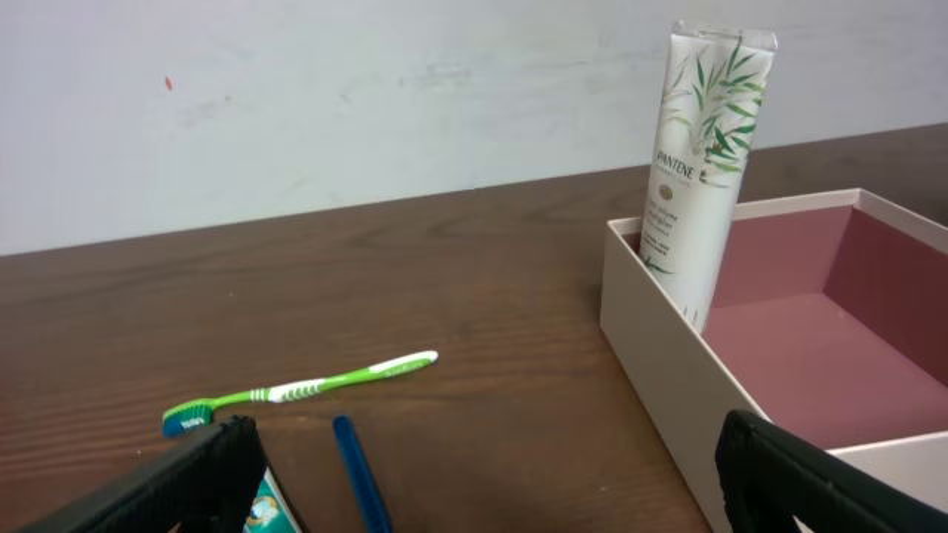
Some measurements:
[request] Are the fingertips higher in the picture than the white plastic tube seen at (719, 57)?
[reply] No.
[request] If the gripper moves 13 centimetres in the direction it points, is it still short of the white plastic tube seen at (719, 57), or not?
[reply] Yes.
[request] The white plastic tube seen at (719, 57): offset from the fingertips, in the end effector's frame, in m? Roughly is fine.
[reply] 0.12 right, 0.06 up, 0.18 forward
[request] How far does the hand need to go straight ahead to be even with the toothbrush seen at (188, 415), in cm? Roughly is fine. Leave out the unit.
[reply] 17
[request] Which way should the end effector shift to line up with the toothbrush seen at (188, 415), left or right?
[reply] left
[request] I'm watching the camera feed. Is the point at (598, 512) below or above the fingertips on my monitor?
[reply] Below.
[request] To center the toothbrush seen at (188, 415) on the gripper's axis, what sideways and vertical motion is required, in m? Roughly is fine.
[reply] 0.19 left, 0.15 down
